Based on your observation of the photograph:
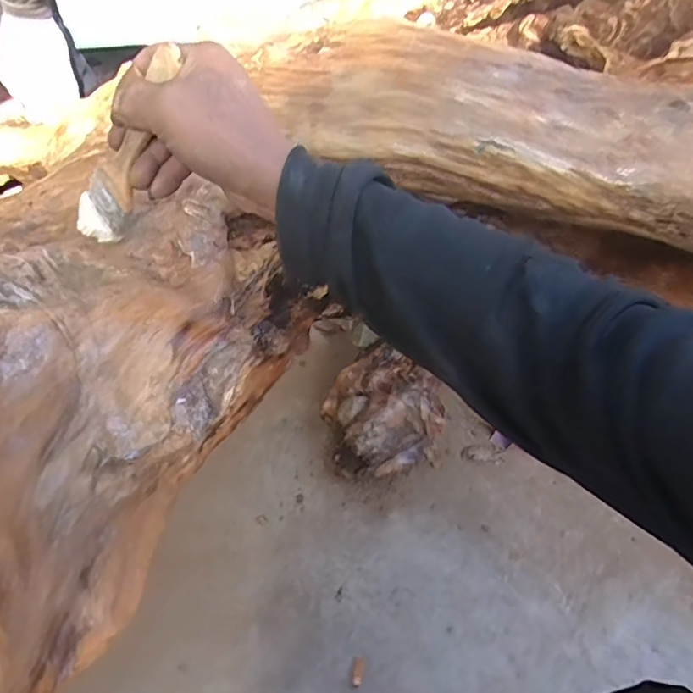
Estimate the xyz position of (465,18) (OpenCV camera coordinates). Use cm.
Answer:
(14.6, -40.2, 63.7)

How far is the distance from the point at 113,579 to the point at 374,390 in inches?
20.72

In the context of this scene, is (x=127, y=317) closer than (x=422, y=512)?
Yes

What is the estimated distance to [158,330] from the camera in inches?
15.53

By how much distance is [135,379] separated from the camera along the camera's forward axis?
1.250 ft

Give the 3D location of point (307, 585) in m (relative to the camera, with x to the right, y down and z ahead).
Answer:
(-0.054, 0.335, 0.730)

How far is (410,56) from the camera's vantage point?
465 millimetres

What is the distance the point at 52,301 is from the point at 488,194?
391 millimetres

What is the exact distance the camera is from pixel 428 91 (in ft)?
1.518

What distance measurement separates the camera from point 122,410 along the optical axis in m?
0.376

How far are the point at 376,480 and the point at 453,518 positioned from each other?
0.140 m

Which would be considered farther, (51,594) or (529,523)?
(529,523)

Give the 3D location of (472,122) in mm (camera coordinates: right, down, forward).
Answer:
(114, -203, 471)

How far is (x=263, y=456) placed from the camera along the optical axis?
90.9 centimetres

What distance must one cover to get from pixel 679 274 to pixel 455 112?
1.423 ft

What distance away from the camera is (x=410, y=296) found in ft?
1.051

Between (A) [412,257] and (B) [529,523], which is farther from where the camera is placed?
(B) [529,523]

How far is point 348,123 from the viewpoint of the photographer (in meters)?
0.479

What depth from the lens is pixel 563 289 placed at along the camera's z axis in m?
0.307

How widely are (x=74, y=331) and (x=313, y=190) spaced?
19.4 cm

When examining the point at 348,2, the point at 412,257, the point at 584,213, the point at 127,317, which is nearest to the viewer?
the point at 412,257

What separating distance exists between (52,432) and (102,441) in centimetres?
3.4

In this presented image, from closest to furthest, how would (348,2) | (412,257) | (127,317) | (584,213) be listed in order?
(412,257) → (127,317) → (584,213) → (348,2)
